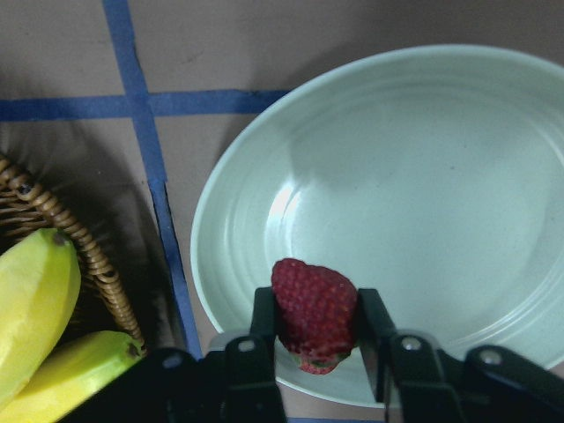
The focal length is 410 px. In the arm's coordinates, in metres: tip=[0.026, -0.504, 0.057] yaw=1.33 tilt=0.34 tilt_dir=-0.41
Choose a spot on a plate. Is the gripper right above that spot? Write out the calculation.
Plate: pixel (404, 172)
Going straight down, the gripper lands at: (318, 310)
Gap right in the picture ~ 0.035 m
Gap up in the picture ~ 0.036 m
Picture right, in the arm's axes = (cos(yaw), sin(yaw)) = (cos(1.33), sin(1.33)) = (0.238, 0.971)
Picture up, in the arm's axes = (-sin(yaw), cos(yaw)) = (-0.971, 0.238)
Move = gap right * picture right + gap up * picture up = 0.035 * (0.238, 0.971) + 0.036 * (-0.971, 0.238) = (-0.027, 0.043) m
Goal = tip + move = (0.026, -0.504) + (-0.027, 0.043) = (-0.001, -0.461) m
Length of the move = sqrt((-0.027)**2 + 0.043**2) = 0.051 m
Lined up (within 0.02 m)? 0.051 >= 0.02, so no
